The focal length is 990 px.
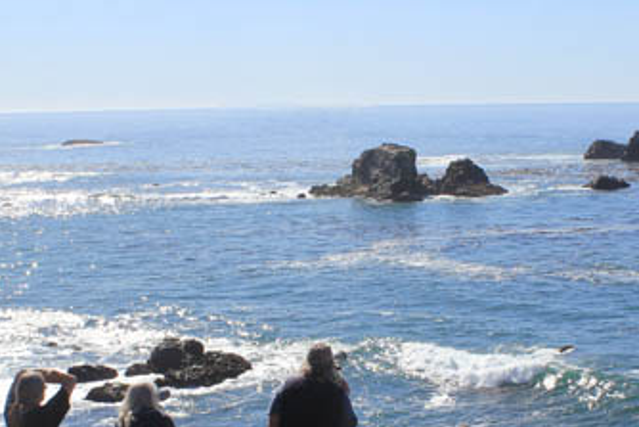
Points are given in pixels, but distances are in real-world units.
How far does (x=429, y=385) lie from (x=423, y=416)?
3.18 m

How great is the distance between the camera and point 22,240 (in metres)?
68.5

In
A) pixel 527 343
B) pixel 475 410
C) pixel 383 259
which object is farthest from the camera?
pixel 383 259

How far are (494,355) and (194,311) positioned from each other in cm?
1558

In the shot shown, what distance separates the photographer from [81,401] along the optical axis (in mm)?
29569

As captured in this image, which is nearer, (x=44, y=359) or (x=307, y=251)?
(x=44, y=359)

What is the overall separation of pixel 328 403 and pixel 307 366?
0.44 m

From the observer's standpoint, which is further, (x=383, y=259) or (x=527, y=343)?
(x=383, y=259)

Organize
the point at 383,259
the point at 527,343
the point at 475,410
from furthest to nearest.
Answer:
the point at 383,259
the point at 527,343
the point at 475,410

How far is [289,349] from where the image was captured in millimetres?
34956

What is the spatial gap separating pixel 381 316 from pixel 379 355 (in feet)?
21.0

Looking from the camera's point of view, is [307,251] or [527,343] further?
[307,251]

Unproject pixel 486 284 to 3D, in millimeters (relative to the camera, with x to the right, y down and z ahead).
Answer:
(7832, 3329, 45499)

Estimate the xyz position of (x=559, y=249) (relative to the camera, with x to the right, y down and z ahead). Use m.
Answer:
(13.63, 2.09, 55.15)

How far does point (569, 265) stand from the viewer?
49.7 meters

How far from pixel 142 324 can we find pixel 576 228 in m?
33.5

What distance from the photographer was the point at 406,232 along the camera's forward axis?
6625cm

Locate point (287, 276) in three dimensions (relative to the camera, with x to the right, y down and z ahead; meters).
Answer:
(-1.56, 3.27, 50.38)

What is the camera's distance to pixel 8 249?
6424 centimetres

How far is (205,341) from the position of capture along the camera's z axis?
36.8 metres

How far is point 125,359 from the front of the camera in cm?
3459

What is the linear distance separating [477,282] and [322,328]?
1089 centimetres

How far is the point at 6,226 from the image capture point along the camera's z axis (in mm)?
76531
